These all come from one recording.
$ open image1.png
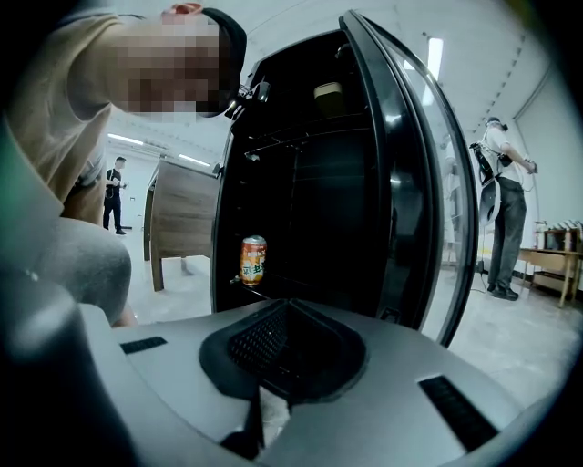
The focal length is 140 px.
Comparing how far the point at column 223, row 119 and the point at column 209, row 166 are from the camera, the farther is the point at column 209, row 166.
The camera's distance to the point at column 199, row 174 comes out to 75cm.
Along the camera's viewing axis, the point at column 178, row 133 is 280cm out.
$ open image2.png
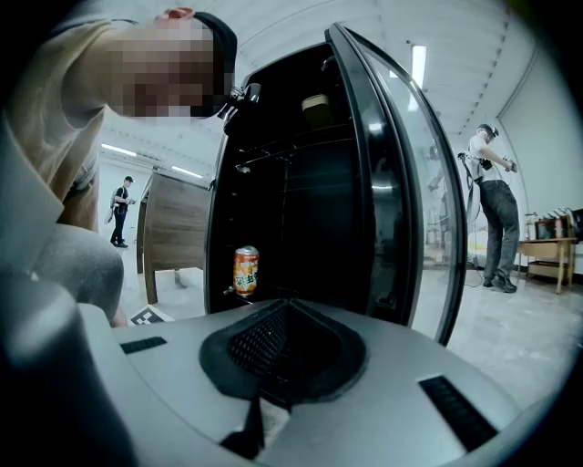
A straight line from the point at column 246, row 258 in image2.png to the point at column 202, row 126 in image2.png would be 389cm long.
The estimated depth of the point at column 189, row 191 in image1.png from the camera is 72cm.
